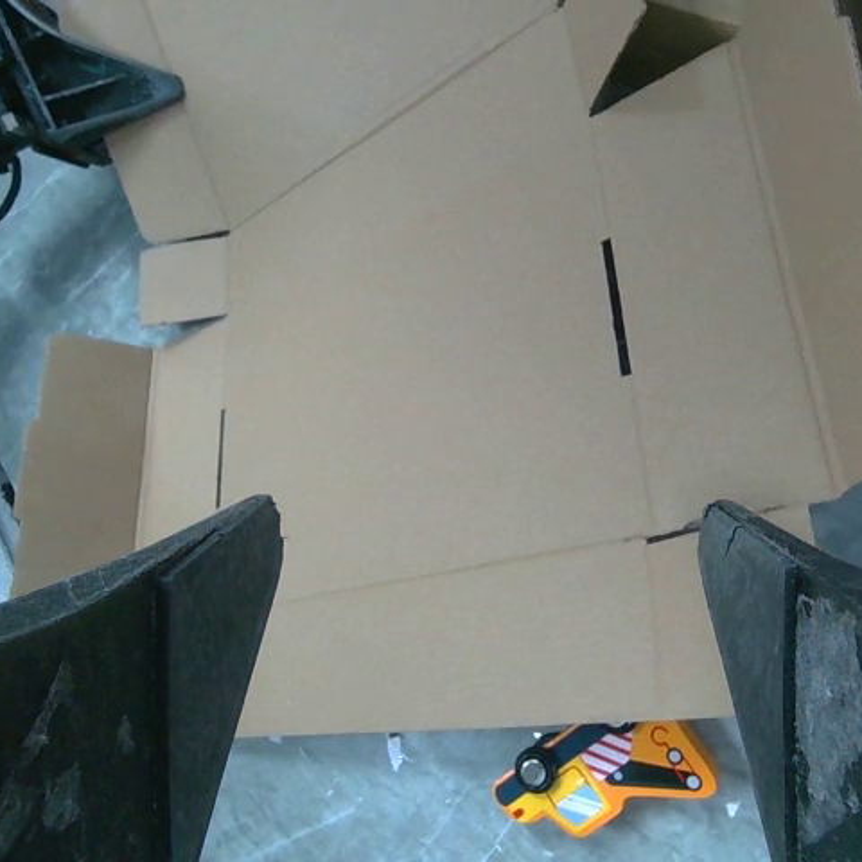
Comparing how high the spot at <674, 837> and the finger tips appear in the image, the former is lower.
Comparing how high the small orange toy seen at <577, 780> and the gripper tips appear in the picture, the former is lower.
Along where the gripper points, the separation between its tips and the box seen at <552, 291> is 0.15 metres.
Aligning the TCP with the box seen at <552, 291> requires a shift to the right.
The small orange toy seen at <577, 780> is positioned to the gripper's right.
